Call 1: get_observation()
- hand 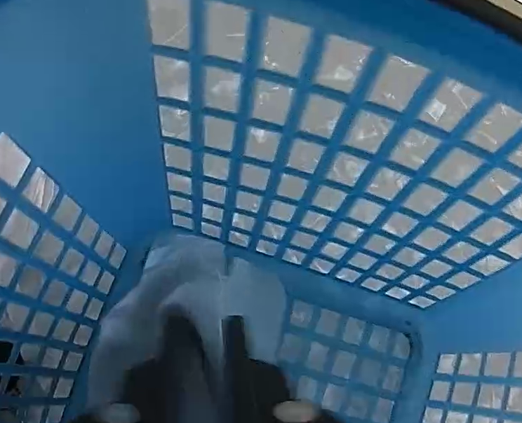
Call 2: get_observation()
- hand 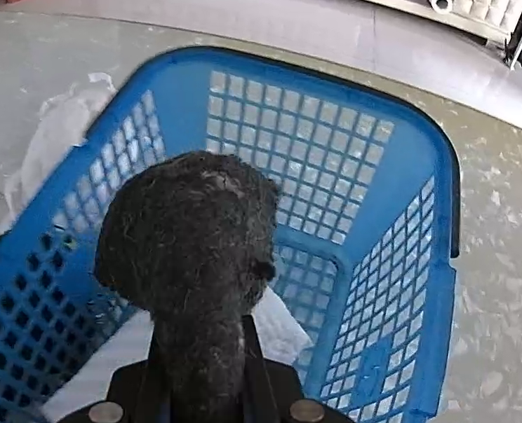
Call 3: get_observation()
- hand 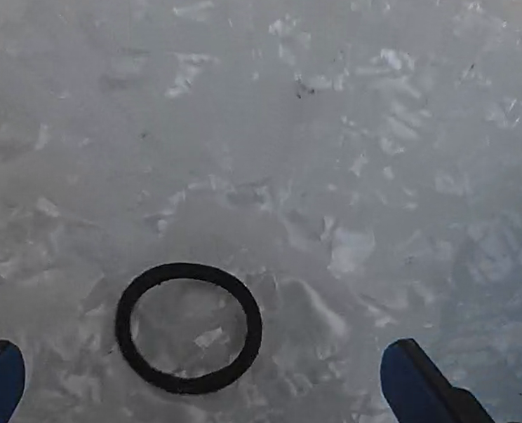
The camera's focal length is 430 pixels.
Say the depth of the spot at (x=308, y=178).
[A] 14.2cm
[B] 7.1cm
[A]

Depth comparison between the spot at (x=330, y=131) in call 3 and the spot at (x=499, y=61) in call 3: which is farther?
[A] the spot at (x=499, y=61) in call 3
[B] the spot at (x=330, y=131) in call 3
[A]

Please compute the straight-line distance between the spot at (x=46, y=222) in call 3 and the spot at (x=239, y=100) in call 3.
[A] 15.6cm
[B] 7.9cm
[B]

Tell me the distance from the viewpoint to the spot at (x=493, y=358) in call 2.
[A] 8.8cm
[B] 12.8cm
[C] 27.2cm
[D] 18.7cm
[C]

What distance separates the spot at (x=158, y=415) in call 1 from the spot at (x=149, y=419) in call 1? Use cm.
0.2cm

